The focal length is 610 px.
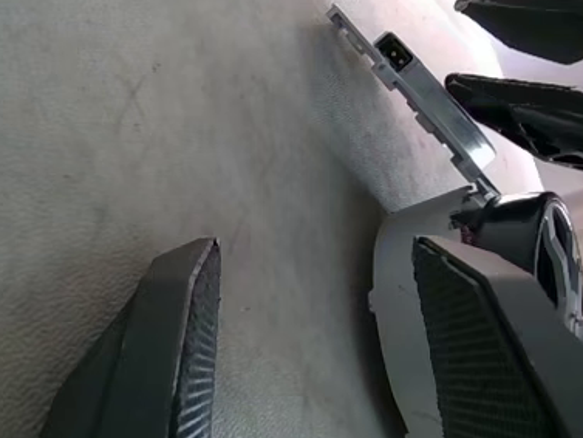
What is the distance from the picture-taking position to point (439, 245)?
0.12 m

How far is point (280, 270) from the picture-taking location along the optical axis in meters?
0.13

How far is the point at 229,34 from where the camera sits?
0.491 ft

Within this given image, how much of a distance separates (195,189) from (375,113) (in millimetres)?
116

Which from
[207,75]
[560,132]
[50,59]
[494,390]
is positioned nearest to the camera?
[494,390]

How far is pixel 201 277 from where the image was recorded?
96 mm

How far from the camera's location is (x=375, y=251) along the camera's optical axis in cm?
16.6

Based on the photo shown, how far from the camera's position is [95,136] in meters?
0.10

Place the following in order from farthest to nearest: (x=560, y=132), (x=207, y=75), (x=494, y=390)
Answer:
(x=560, y=132) → (x=207, y=75) → (x=494, y=390)

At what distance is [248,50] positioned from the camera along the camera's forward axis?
155 mm

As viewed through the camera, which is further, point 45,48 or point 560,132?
point 560,132

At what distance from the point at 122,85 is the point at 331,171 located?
75 millimetres

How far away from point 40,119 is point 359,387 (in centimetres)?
9.5

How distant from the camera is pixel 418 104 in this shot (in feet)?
0.60

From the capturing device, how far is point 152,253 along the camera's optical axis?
10.1 cm

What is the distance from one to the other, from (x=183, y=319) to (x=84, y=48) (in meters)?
0.06

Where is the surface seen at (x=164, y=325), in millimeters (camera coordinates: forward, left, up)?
(78, 16, -14)

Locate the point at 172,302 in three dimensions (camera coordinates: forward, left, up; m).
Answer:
(0.083, 0.016, -0.011)

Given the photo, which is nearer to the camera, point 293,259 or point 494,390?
point 494,390

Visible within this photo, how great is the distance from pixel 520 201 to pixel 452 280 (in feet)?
0.26

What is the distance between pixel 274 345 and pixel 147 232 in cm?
3.7

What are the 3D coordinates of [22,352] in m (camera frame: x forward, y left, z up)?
(0.076, 0.034, -0.017)

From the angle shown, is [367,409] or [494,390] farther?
[367,409]
